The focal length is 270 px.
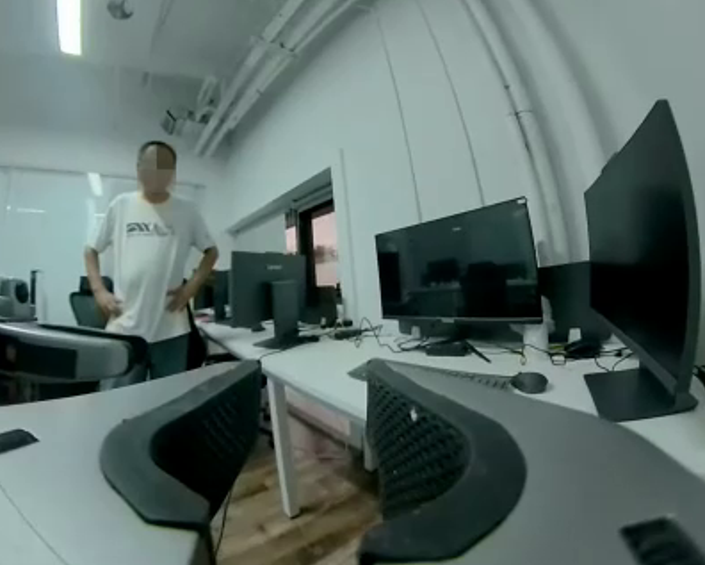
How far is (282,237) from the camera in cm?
248.1

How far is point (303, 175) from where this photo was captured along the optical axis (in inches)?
74.67

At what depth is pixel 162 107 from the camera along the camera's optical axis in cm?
254.3

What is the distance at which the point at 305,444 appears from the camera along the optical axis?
163.3 cm

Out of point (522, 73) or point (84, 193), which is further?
point (84, 193)

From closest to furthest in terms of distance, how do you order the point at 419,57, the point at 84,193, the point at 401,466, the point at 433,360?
the point at 401,466
the point at 433,360
the point at 419,57
the point at 84,193

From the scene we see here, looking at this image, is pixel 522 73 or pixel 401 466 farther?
pixel 522 73

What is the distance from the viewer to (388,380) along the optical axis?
0.310 ft

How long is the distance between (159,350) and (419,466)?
141.3 centimetres

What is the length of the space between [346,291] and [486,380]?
1066mm

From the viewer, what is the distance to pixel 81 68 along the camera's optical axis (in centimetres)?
167.7

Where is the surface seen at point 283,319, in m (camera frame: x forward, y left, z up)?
(1.221, 0.310, -0.178)

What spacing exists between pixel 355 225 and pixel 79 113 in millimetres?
3742

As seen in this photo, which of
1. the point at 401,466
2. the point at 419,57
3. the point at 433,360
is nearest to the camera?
the point at 401,466

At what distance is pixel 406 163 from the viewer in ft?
4.197

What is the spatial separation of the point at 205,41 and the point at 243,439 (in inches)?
140.42

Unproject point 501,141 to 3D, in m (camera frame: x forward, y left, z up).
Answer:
(0.944, -0.619, 0.535)

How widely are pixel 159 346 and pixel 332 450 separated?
1.164 meters

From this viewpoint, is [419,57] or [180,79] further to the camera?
[180,79]

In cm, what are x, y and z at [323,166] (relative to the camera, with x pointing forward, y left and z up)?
(173.4, 18.9, 79.7)

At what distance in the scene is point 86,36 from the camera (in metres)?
1.264

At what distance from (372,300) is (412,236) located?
21.73 inches

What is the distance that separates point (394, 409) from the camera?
0.091 m
